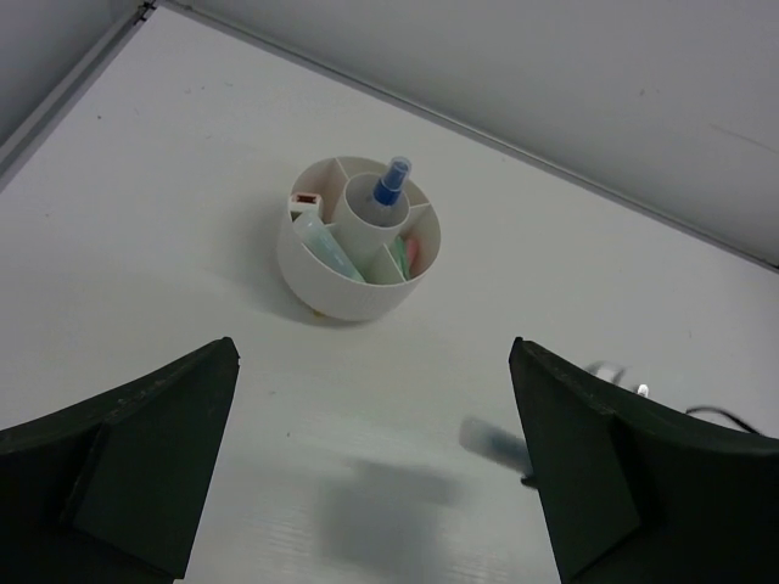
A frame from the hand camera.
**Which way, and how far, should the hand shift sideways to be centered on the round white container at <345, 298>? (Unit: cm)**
Left 3.5 cm

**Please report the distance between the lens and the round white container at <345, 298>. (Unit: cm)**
42.5 cm

